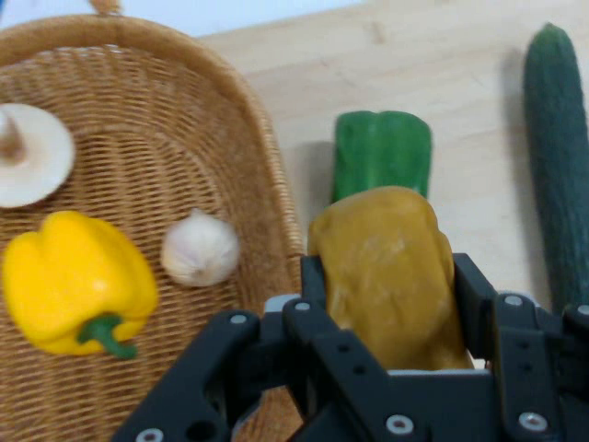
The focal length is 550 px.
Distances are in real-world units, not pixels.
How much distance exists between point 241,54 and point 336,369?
381 millimetres

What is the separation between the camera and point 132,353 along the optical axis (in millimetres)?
321

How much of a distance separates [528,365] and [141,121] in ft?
1.182

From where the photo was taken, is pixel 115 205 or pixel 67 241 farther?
pixel 115 205

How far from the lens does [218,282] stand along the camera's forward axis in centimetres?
35.6

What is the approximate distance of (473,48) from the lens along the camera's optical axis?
447 millimetres

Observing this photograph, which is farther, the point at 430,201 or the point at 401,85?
the point at 401,85

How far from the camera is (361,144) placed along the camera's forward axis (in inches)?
13.80

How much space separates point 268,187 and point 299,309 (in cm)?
19.9

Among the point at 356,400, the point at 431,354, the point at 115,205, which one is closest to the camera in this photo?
the point at 356,400

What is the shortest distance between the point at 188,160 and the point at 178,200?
3.2cm

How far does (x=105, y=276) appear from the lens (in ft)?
1.008

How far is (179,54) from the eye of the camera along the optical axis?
0.375 meters

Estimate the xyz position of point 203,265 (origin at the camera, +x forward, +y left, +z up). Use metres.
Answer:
(0.339, 0.056, -0.028)

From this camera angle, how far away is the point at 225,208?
0.390m

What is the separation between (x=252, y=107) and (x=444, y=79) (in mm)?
177

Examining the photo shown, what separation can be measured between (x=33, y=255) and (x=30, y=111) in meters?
0.123

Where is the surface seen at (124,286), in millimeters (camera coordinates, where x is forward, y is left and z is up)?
(313, 95, -37)

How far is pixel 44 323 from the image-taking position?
0.998 feet

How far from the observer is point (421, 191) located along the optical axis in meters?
0.343

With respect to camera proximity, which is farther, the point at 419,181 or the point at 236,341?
the point at 419,181

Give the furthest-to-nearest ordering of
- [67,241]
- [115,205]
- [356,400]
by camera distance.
[115,205], [67,241], [356,400]

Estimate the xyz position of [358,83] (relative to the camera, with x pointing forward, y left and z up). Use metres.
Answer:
(0.437, -0.050, 0.108)
